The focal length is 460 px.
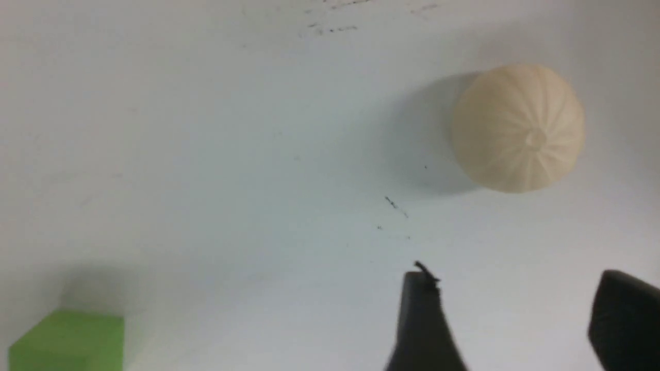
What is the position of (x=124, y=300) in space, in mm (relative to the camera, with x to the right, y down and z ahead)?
(-104, 55, 235)

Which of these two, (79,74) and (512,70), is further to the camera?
(79,74)

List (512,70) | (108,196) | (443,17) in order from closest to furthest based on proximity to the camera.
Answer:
(512,70)
(443,17)
(108,196)

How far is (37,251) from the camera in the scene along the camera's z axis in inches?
9.15

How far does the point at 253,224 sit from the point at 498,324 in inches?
5.02

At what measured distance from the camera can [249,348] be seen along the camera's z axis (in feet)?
0.773

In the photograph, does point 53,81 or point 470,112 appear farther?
point 53,81

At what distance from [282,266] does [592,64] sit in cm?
16.7

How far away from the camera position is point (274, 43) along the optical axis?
21.0 cm

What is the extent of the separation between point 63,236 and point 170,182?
0.062 metres

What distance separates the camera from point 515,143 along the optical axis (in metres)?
0.174

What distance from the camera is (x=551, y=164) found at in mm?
177

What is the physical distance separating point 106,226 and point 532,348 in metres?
0.215

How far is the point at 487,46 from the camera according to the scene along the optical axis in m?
0.205

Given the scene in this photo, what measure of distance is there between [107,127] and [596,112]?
22.3 centimetres

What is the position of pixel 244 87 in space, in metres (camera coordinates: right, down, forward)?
(-0.040, -0.048, 0.214)

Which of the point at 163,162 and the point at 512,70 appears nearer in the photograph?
the point at 512,70

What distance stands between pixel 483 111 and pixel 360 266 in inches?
3.63

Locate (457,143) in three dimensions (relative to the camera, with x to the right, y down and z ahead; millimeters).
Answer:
(52, -20, 193)

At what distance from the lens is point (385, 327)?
0.230m

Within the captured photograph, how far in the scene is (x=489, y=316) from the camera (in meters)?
0.226

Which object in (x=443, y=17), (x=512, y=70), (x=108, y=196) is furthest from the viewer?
(x=108, y=196)

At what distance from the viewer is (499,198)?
8.49 inches
